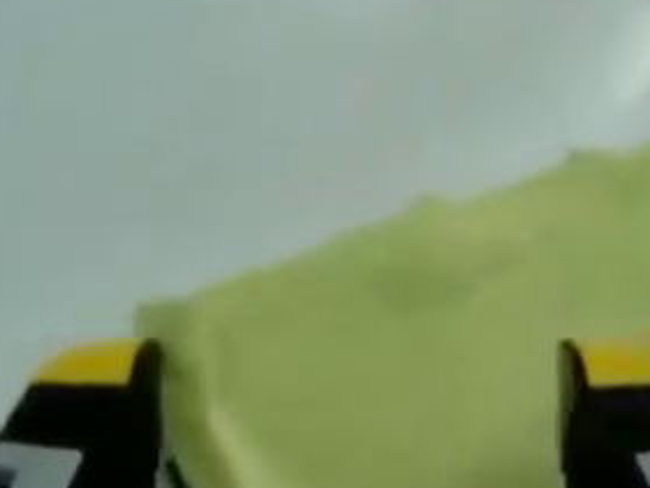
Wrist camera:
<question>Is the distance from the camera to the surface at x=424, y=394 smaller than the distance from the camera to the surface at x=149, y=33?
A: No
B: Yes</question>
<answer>B</answer>
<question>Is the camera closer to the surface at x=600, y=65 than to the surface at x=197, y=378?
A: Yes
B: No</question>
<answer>B</answer>
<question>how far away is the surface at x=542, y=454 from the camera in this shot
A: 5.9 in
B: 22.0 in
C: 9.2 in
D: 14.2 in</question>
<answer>A</answer>
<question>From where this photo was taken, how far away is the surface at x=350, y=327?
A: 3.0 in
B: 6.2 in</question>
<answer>B</answer>
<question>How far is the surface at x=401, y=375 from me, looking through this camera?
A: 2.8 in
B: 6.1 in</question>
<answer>B</answer>
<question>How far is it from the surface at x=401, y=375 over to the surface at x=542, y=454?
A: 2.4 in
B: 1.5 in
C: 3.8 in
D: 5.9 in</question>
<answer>A</answer>
